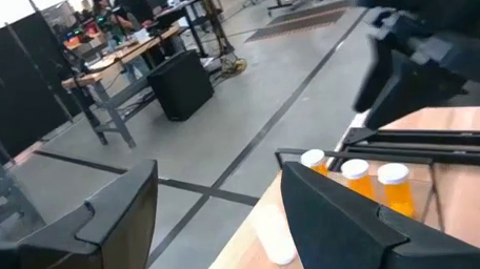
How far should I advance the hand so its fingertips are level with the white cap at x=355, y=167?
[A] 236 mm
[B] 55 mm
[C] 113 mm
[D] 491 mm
A
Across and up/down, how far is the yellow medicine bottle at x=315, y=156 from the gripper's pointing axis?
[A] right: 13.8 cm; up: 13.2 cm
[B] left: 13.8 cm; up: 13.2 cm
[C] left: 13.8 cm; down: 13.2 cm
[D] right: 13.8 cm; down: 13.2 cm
D
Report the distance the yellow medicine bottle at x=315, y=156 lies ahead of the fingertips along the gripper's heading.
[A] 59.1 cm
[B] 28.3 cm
B
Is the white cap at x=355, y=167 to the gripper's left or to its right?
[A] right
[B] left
A
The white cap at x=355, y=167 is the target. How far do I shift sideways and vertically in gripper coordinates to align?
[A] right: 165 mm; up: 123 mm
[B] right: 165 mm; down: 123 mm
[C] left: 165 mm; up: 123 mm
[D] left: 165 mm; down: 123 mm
B
